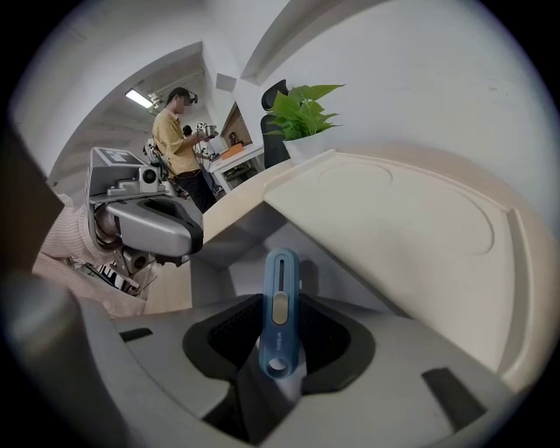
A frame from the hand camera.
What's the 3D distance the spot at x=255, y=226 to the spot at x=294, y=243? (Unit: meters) 0.060m
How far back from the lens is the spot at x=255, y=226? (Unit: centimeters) 18.3cm
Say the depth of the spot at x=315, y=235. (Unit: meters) 0.099m
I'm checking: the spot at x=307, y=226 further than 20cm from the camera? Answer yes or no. no
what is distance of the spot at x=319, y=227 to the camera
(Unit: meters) 0.101m
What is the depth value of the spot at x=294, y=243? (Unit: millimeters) 177mm
